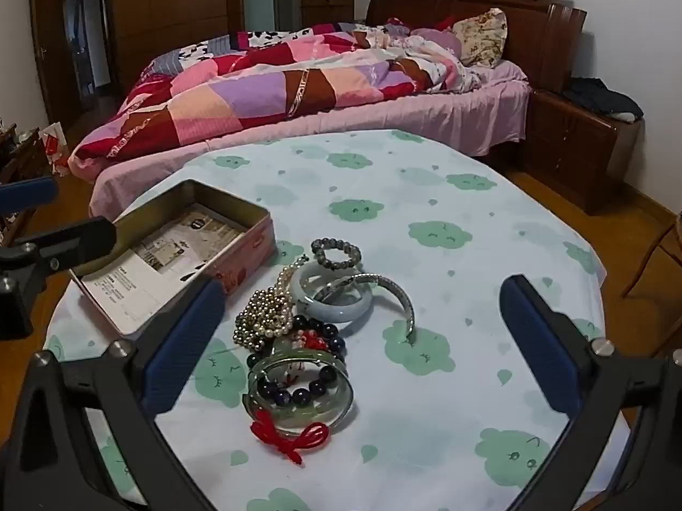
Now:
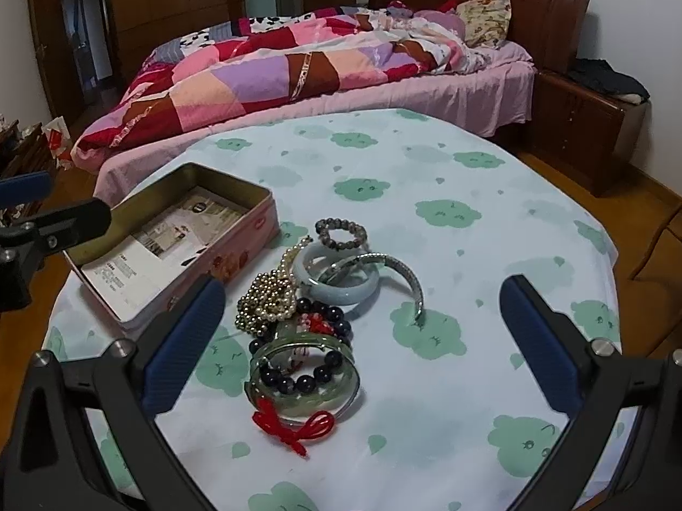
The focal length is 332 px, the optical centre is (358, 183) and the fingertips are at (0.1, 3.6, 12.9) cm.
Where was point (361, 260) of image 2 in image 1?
[355, 279]
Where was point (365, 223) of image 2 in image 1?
[359, 243]
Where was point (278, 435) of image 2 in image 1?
[275, 444]
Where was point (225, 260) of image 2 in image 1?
[223, 276]
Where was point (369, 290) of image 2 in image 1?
[362, 308]
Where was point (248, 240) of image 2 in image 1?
[246, 257]
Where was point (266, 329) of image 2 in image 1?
[264, 344]
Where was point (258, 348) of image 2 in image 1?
[256, 362]
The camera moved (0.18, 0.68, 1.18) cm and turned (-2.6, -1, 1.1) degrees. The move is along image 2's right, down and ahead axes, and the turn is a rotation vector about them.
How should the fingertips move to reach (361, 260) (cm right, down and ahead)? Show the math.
Same point in image 1: (355, 279)
Lens distortion: small
With the camera's turn undone = (355, 279) rotated by (2.6, 1, -1.1) degrees = (362, 263)
Disparity in y = 263 - 260 = 3 px, too small to triangulate
Depth by eye: about 27.1 cm
Right of the camera = (x - centre x) * depth / focal length = (361 - 358) * 27.1 / 332 = 0.2 cm
Down from the camera = (y - centre y) * depth / focal length = (260 - 183) * 27.1 / 332 = 6.3 cm
From the fingertips = (right, down, depth) - fingertips = (0.2, 6.3, 27.1) - (0.1, 3.6, 12.9) = (0.1, 2.7, 14.2) cm
Is that point where the fingertips would close? no
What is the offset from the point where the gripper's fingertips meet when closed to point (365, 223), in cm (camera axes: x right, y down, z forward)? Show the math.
Same point in image 1: (359, 243)
Lens distortion: small
With the camera's turn undone = (359, 243) rotated by (2.6, 1, -1.1) degrees = (366, 227)
Disparity in y = 227 - 223 = 4 px, too small to triangulate
Depth by eye: about 34.8 cm
Right of the camera = (x - centre x) * depth / focal length = (365 - 358) * 34.8 / 332 = 0.7 cm
Down from the camera = (y - centre y) * depth / focal length = (223 - 183) * 34.8 / 332 = 4.2 cm
From the fingertips = (right, down, depth) - fingertips = (0.7, 4.2, 34.8) - (0.1, 3.6, 12.9) = (0.6, 0.6, 21.9) cm
Is that point where the fingertips would close? no
